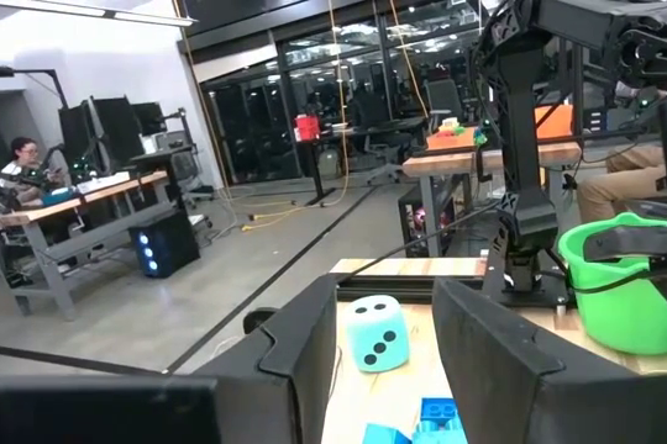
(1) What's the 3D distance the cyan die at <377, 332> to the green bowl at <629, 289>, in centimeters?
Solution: 30 cm
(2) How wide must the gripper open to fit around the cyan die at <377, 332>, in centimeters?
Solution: 8 cm
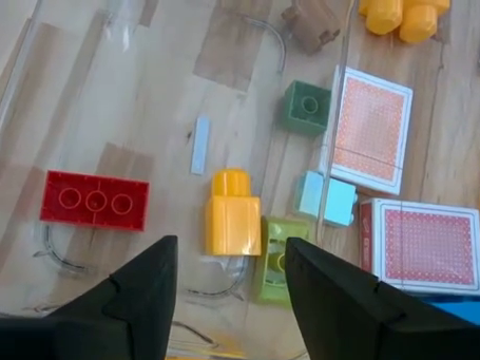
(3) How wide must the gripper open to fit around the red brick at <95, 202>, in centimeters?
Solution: 3 cm
